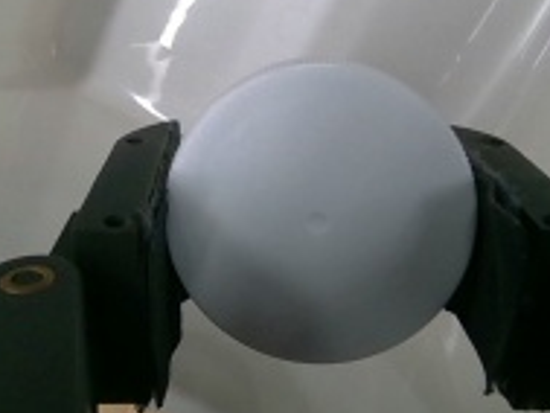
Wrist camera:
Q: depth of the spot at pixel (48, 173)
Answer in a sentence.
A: Along the camera's viewing axis, the spot at pixel (48, 173) is 6.4 in out.
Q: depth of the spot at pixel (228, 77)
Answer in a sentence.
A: Along the camera's viewing axis, the spot at pixel (228, 77) is 8.3 in out.
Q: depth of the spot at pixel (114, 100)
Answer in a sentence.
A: Along the camera's viewing axis, the spot at pixel (114, 100) is 8.5 in out.
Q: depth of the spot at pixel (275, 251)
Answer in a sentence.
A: Along the camera's viewing axis, the spot at pixel (275, 251) is 3.5 in out.
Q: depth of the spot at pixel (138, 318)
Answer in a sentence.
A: Along the camera's viewing axis, the spot at pixel (138, 318) is 3.1 in out.
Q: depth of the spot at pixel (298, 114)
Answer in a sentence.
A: Along the camera's viewing axis, the spot at pixel (298, 114) is 3.5 in out.
